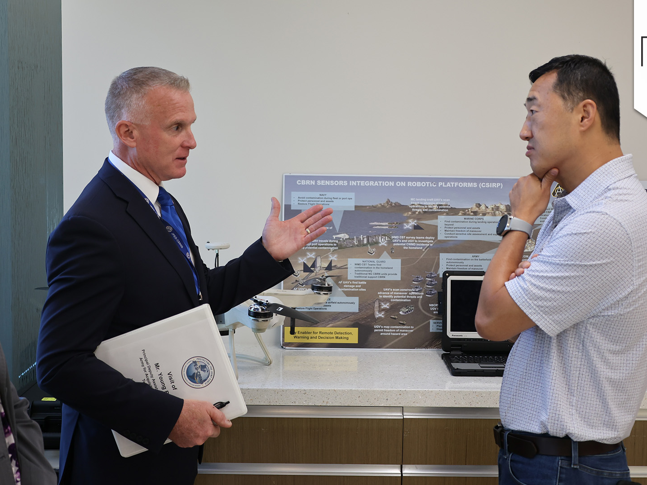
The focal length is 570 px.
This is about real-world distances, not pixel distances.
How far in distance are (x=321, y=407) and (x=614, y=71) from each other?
6.28ft

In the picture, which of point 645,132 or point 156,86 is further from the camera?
point 645,132

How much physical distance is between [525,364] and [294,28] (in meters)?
1.84

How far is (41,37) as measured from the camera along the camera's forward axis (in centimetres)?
240

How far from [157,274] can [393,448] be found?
1.14 meters

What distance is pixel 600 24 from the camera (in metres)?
2.49

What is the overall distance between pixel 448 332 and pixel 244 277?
109cm

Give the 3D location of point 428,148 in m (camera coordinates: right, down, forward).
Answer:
(0.47, -0.42, 2.55)

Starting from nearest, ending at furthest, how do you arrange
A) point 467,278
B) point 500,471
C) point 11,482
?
point 11,482 < point 500,471 < point 467,278

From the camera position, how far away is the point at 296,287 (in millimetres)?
2543

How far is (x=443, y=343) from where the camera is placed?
2.41 m

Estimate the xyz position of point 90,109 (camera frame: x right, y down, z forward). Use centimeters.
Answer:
(-103, -59, 256)

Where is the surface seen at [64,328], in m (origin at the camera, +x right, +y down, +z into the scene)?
(-0.54, 0.18, 1.20)

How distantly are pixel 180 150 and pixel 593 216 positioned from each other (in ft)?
3.23

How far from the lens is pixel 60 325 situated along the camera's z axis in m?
1.21

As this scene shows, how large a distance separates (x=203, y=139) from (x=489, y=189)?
1.29 m

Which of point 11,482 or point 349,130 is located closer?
point 11,482

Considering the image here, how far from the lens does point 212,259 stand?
259 cm

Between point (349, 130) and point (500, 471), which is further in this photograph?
point (349, 130)

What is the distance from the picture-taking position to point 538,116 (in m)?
1.31

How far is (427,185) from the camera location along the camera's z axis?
2551mm

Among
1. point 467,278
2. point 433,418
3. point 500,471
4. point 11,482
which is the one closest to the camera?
point 11,482

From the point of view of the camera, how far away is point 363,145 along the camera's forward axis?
2.56 m
